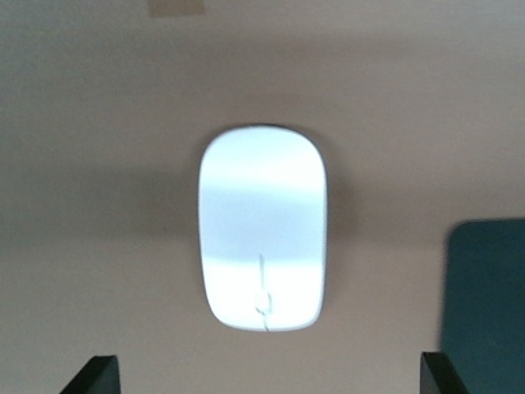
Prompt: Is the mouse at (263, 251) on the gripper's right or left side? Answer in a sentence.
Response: The mouse at (263, 251) is positioned to the gripper's left.

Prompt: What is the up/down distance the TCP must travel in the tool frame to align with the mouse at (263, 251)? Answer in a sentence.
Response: The gripper-frame vertical offset from the gripper line to the mouse at (263, 251) comes out to 16 mm up.

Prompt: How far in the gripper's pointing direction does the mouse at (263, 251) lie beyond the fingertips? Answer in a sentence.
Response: The approach-axis offset between the TCP and the mouse at (263, 251) is 85 mm.

